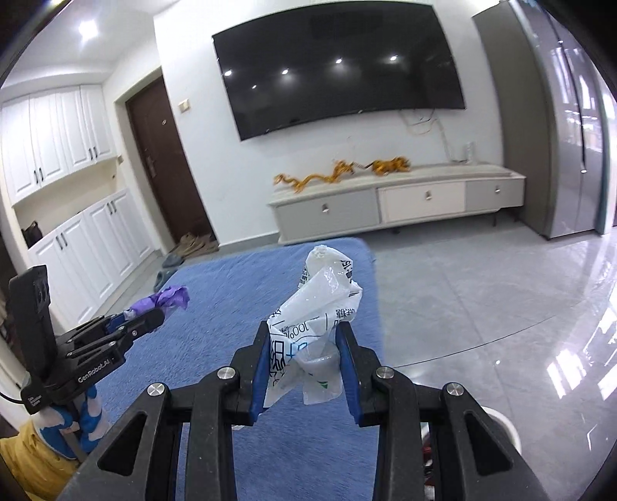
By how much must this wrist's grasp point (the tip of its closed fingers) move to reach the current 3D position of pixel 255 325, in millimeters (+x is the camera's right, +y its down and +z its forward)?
(-86, 62, 267)

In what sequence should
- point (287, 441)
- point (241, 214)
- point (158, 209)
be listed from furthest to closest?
point (158, 209) > point (241, 214) > point (287, 441)

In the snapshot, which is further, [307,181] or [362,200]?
[307,181]

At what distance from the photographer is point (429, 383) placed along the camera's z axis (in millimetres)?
633

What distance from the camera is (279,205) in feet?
4.382

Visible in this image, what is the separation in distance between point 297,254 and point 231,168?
1.268m

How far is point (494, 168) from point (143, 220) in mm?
3354

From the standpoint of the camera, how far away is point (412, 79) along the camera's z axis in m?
1.016

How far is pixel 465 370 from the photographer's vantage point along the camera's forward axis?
0.616 meters

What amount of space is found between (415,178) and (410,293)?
0.680 metres

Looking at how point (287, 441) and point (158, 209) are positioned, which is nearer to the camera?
point (287, 441)

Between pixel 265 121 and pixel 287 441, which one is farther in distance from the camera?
pixel 265 121

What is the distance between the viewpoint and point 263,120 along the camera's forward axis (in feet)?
4.140

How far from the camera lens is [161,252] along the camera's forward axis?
2.438 meters

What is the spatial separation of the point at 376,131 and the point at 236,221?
1209mm

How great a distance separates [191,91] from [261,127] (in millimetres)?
659

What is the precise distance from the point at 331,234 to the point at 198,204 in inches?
64.47

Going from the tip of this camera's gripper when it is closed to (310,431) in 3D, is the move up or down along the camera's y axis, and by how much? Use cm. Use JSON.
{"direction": "down", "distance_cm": 14.6}

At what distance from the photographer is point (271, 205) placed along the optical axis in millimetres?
1339

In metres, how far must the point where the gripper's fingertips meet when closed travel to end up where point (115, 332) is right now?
0.160

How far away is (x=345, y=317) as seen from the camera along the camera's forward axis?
0.368 feet

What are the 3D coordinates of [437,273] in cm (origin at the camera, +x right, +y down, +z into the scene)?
(67.1, 2.3, 106.7)

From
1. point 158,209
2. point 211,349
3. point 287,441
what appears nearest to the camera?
point 287,441

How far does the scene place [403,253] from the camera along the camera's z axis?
1281 mm

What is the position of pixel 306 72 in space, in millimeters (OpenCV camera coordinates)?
(12, -1190, 1070)

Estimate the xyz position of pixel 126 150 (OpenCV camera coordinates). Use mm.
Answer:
(-1914, -1269, 1768)

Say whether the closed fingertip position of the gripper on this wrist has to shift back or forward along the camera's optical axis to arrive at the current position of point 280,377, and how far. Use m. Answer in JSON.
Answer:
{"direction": "back", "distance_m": 0.023}
